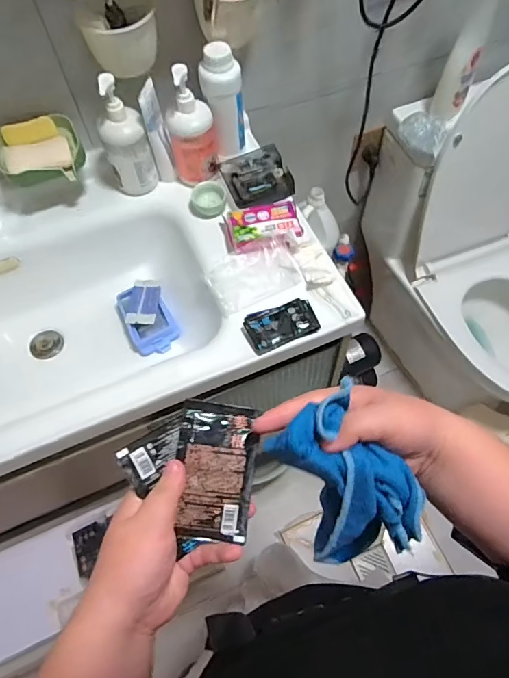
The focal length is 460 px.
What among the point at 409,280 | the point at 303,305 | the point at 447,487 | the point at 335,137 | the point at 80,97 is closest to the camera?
the point at 447,487

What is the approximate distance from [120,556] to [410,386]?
1.38 metres

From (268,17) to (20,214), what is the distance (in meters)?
0.54

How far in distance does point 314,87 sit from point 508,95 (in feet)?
1.47

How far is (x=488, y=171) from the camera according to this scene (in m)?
1.19

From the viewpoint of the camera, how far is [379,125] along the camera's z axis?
3.555 ft

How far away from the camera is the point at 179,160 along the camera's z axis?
82.9cm

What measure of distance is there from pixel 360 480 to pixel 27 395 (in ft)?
2.46

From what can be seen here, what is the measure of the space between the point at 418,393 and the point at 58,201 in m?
1.19

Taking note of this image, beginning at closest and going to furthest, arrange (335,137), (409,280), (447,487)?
(447,487) < (335,137) < (409,280)

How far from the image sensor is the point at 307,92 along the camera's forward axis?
3.136 feet

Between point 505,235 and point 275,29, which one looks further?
point 505,235

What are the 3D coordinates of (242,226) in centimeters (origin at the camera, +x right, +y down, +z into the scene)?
(-1.7, -17.7, 76.3)

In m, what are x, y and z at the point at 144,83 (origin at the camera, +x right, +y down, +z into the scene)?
(-0.162, -0.380, 0.742)

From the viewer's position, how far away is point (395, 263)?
4.078 ft

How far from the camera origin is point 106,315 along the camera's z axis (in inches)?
36.75

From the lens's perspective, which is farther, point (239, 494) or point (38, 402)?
point (38, 402)

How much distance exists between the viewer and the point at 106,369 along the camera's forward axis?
929 mm

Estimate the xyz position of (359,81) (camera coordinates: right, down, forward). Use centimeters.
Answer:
(21.7, -51.4, 96.9)

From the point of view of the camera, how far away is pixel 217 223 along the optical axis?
81.0cm

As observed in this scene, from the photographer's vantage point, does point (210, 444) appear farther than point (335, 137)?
No

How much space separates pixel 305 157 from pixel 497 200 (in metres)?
0.56

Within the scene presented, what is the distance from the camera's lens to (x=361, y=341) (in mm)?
1242
